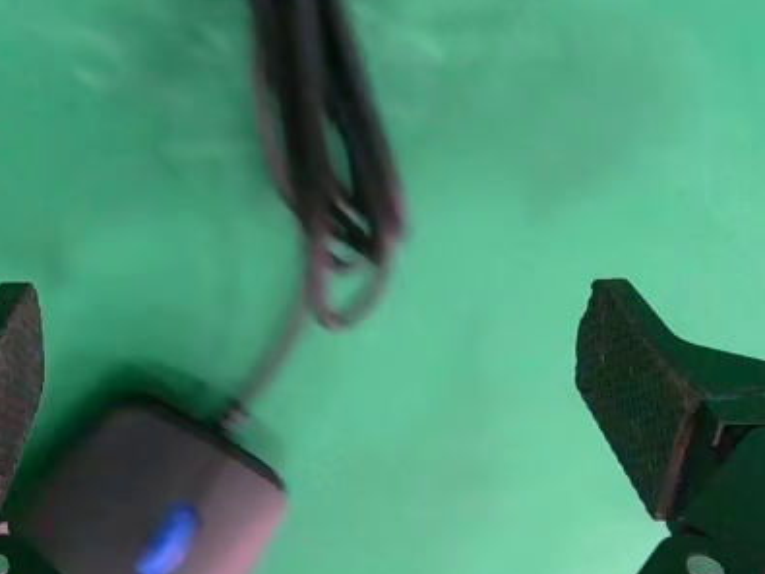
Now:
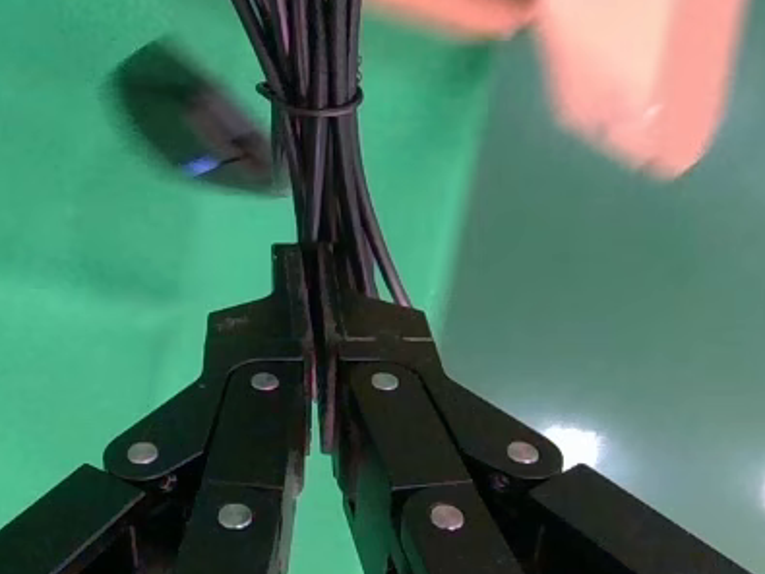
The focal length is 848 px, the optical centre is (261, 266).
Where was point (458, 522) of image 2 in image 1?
on the gripper
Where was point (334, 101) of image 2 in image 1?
moved
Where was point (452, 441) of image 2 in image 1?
on the gripper
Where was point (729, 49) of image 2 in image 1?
out of view
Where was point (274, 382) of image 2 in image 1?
on the gripper
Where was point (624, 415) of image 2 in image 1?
out of view
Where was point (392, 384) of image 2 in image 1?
on the gripper
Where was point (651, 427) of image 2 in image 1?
out of view
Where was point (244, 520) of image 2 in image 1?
on the gripper
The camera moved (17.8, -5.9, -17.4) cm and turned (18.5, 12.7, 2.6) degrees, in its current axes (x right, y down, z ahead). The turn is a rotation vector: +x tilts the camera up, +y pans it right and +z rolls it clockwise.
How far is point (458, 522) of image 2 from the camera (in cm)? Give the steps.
Match in image 1: it moves with the camera, so can't triangulate
Depth by eye ≈ 8.9 cm
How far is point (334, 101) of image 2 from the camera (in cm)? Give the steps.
Match in image 1: it moved, so can't triangulate
Depth by eye ≈ 13.6 cm
